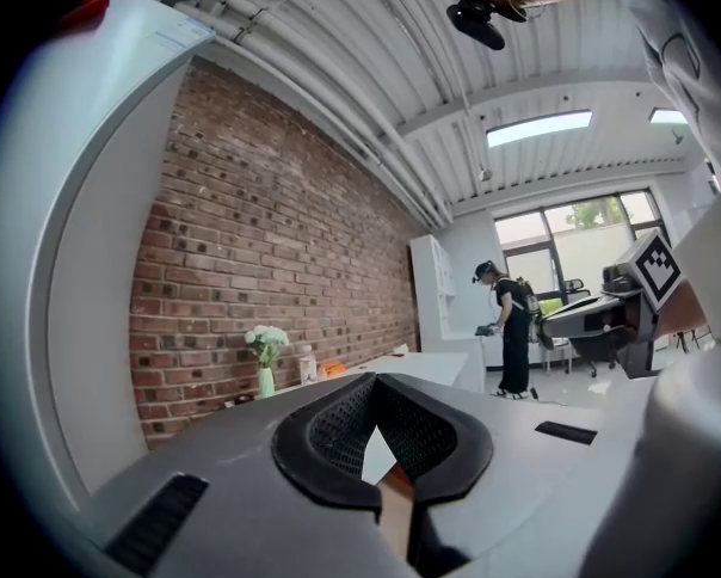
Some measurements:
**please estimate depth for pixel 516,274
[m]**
Roughly 2.375 m

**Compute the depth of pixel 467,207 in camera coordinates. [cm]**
Roughly 261.1 cm

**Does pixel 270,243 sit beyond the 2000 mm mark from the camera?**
No

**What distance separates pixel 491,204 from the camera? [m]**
Roughly 2.380 m

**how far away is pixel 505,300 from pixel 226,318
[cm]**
Roughly 206.3 cm

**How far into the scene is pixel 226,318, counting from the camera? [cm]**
Roughly 62.3 cm

